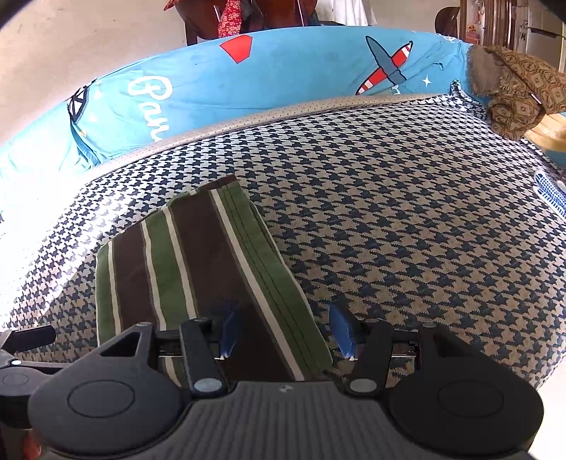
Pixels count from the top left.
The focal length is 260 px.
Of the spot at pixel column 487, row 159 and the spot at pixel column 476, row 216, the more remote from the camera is the spot at pixel column 487, row 159.
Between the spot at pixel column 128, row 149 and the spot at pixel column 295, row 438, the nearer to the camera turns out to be the spot at pixel column 295, row 438.
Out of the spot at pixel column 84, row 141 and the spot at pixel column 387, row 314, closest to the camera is the spot at pixel column 387, row 314.
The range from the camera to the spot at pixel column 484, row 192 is 269 mm.
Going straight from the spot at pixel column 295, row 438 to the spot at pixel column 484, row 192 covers 364 mm.
